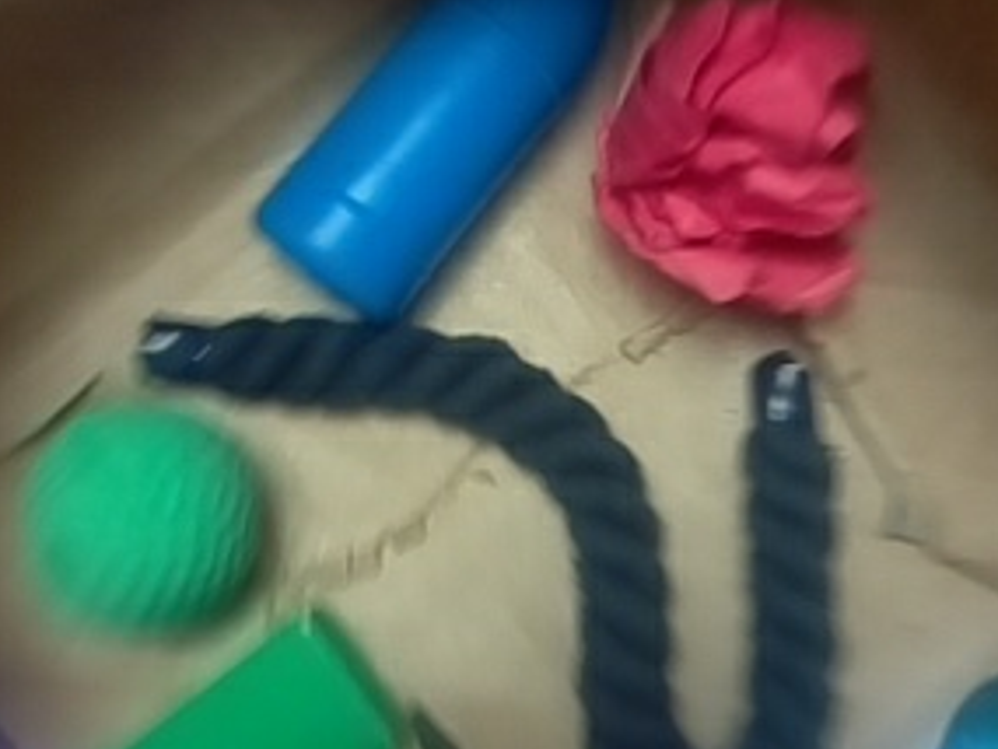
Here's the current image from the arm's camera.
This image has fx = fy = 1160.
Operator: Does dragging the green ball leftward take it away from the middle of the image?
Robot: yes
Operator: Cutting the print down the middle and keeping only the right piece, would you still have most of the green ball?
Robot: no
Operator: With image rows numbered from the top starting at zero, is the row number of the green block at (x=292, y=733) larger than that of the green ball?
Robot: yes
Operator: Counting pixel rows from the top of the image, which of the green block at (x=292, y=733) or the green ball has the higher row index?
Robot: the green block
